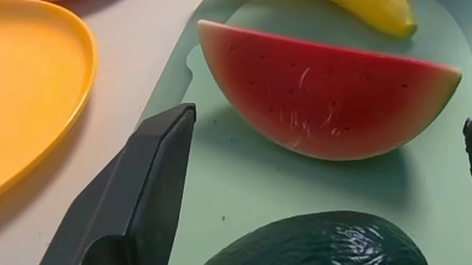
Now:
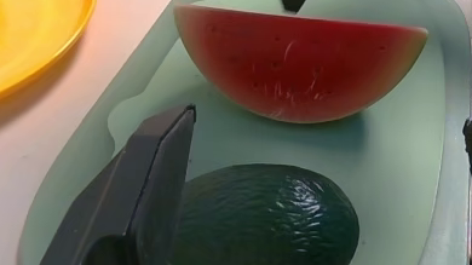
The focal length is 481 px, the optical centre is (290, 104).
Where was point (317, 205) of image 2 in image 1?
[379, 256]
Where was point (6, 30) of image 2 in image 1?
[10, 109]
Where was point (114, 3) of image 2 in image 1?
[116, 59]
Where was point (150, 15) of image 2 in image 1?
[155, 65]
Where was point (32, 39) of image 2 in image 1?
[37, 113]
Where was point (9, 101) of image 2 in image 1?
[23, 184]
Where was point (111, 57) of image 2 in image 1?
[123, 117]
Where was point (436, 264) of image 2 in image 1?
out of view
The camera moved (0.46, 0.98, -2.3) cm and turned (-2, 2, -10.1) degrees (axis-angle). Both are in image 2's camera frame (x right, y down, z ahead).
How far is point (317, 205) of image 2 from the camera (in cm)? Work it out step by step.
Match in image 1: (379, 256)
Lens distortion: small
With the camera's turn undone = (379, 256) rotated by (2, -2, 10.1) degrees = (335, 249)
Parallax in y = 249 - 205 = 44 px
Pixels from centre = 249 - 104 = 145 px
Depth = (focal length * move down - pixels from centre * move ahead) / parallax = (481 * 0.98 - 145 * (-2.3)) / 44 = (471.38 - (-333.5)) / 44 = 804.88 / 44 = 18.3 cm
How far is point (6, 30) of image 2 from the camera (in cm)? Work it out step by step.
Match in image 1: (10, 109)
Lens distortion: small
With the camera's turn undone = (10, 109) rotated by (2, -2, 10.1) degrees = (-8, 40)
Parallax in x = -8 - 6 = -14 px
Pixels from centre = -8 - 290 = -298 px
Depth = (focal length * move right - pixels from centre * move ahead) / parallax = (481 * 0.46 - (-298) * (-2.3)) / (-14) = (221.26 - 685.4) / (-14) = -464.14 / (-14) = 33.2 cm
